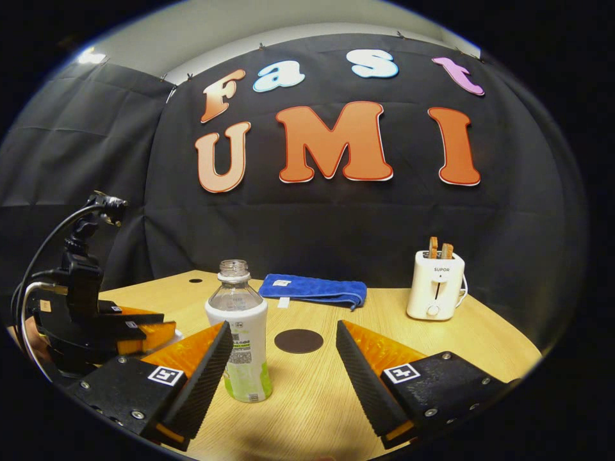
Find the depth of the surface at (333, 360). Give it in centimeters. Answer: 26.1 cm
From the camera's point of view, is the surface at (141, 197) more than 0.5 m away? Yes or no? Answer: Yes
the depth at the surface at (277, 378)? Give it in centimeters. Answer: 21.8 cm
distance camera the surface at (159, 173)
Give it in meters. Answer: 0.727 m
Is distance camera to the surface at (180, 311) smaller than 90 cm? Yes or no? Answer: Yes
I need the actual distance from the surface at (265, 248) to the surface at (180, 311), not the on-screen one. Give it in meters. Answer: 0.346 m
